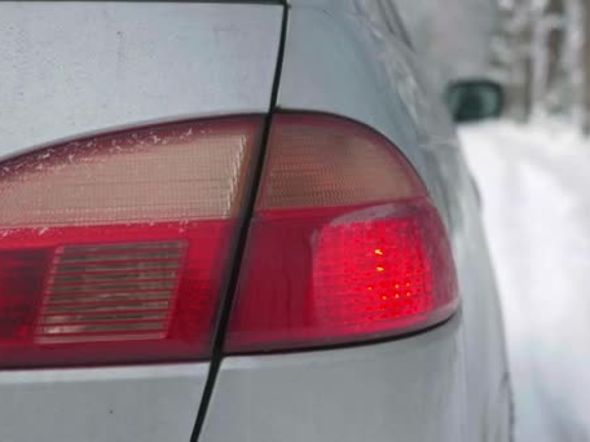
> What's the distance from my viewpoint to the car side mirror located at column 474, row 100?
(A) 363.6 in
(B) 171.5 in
B
